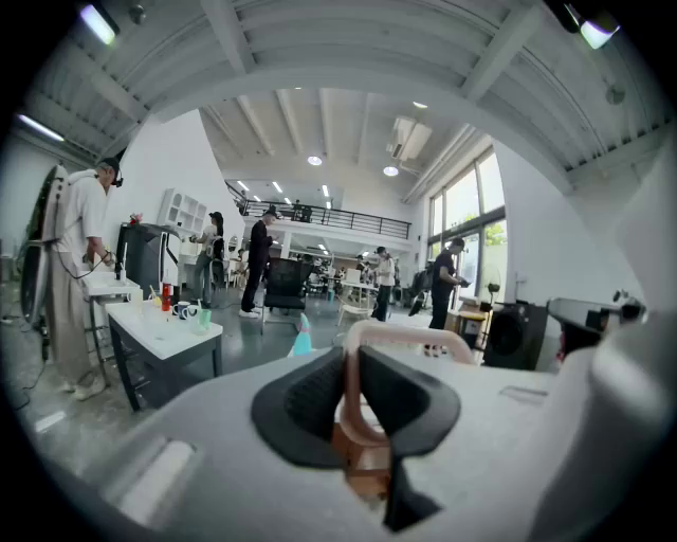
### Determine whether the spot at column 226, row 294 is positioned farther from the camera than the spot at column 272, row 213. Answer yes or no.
Yes

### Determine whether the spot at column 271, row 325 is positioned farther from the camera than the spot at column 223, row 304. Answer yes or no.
No

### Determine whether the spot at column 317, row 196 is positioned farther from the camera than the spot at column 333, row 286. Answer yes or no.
Yes

